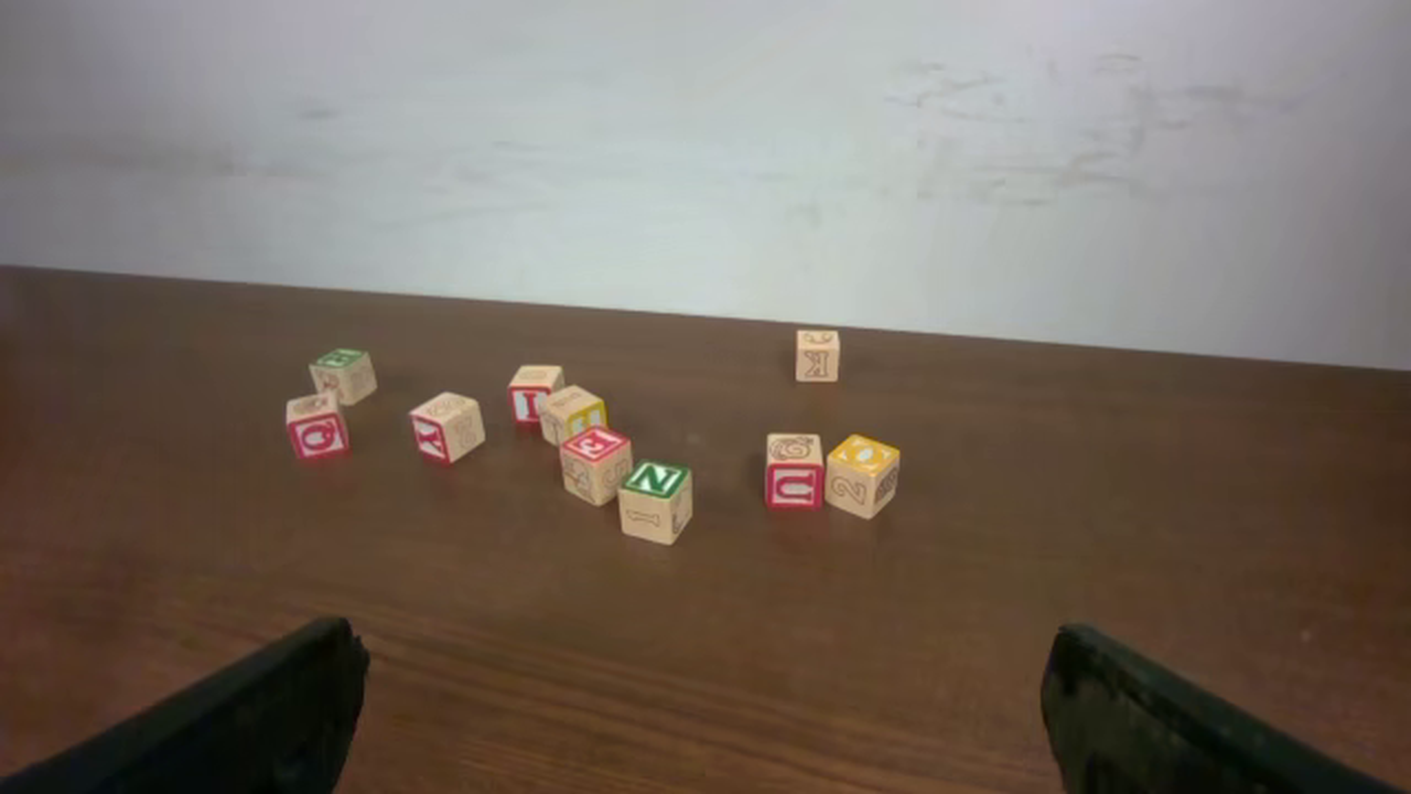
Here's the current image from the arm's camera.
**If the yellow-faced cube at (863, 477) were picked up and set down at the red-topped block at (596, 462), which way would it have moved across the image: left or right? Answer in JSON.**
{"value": "left"}

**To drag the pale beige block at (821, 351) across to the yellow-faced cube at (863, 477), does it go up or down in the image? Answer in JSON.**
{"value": "down"}

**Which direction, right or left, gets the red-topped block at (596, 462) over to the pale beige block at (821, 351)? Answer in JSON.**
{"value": "right"}

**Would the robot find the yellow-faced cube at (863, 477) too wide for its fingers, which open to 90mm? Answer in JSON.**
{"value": false}

